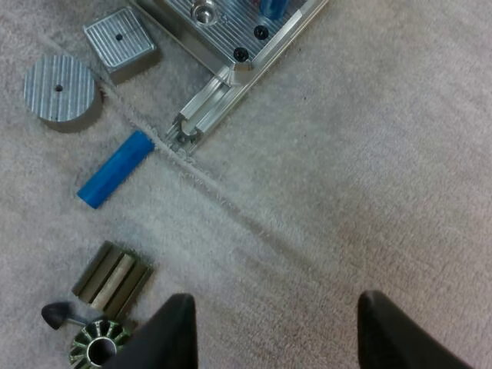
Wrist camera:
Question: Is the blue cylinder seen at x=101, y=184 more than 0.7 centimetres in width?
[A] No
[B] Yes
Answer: B

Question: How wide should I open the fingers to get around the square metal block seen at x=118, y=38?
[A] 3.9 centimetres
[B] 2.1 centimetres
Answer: A

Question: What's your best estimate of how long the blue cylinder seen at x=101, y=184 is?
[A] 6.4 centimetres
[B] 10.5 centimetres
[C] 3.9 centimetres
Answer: A

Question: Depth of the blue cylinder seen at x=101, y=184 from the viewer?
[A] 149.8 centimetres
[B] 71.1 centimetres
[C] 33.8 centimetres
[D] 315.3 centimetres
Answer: C

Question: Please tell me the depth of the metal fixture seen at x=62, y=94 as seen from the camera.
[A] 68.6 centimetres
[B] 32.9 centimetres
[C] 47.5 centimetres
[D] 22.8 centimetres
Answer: B

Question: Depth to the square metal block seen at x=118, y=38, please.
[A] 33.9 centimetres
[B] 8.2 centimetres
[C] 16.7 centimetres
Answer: A

